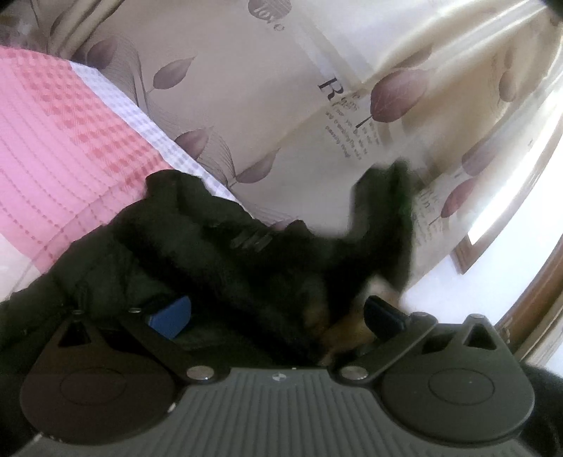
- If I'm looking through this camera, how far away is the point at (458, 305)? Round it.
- 29 in.
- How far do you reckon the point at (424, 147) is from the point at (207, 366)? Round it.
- 22 in.
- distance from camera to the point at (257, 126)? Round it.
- 18 in.
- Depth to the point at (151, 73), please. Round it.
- 15 in.
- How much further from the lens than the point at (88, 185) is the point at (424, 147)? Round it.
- 12 in.
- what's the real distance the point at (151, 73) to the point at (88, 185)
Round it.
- 14 in.
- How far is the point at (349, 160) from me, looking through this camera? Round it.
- 18 in.
